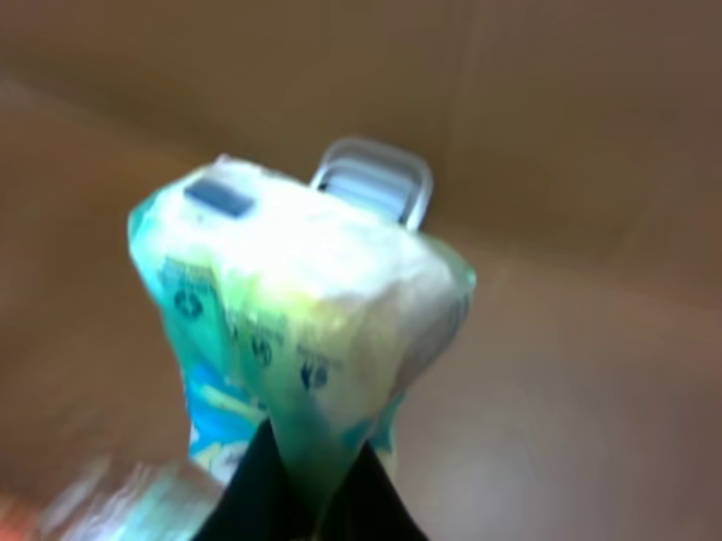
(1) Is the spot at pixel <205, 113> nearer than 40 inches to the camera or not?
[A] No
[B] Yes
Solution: B
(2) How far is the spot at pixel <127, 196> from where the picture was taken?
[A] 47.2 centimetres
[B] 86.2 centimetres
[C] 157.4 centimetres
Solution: A
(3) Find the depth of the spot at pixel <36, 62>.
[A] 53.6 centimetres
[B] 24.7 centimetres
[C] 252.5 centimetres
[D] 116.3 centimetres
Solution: A
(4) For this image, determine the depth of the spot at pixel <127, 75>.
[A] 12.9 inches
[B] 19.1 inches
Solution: B
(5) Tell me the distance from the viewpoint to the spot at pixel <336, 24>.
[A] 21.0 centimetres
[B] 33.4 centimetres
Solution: B
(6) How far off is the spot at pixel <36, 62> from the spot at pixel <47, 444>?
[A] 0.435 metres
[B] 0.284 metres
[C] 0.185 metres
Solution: A
